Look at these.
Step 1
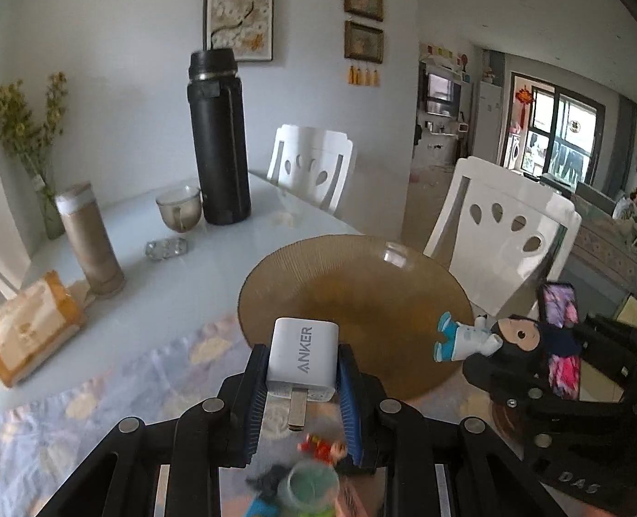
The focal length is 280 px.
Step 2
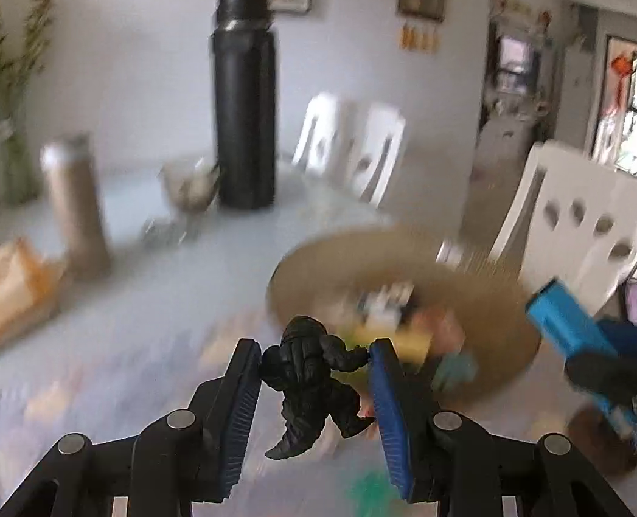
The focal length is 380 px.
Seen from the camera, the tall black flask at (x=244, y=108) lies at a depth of 55cm.
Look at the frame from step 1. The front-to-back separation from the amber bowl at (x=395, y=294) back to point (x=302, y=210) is 28cm.
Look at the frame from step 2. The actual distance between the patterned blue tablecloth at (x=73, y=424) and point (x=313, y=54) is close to 112cm.
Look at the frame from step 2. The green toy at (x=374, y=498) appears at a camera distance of 23cm.
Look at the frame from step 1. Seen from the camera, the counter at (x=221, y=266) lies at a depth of 46cm.
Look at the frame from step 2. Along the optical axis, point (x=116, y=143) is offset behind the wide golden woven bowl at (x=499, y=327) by 49cm.
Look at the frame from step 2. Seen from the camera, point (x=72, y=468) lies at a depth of 6cm.
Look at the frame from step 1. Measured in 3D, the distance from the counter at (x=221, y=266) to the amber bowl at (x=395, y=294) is 29cm.
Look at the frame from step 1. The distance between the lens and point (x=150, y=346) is 31cm.
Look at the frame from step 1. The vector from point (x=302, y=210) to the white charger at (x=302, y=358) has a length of 58cm.
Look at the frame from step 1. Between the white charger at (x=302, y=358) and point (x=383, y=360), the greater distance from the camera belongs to point (x=383, y=360).
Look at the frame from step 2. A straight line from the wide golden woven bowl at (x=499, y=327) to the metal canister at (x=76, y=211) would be 52cm long.
